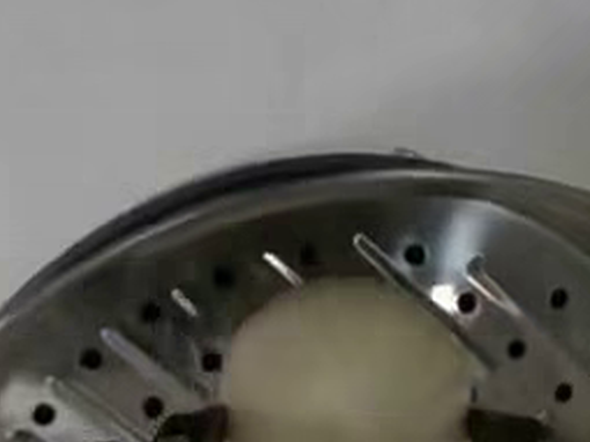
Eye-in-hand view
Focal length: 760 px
Input: Need depth of pixel (177, 135) from the camera.
Output: 14.7 in
Input: Report the depth value at pixel (454, 100).
Output: 15.4 in
Input: What is the true 3D distance from pixel (454, 100) to pixel (355, 61)?
Output: 2.2 in
Input: Could you work out the distance between pixel (177, 135) and pixel (304, 86)?
Output: 2.7 in
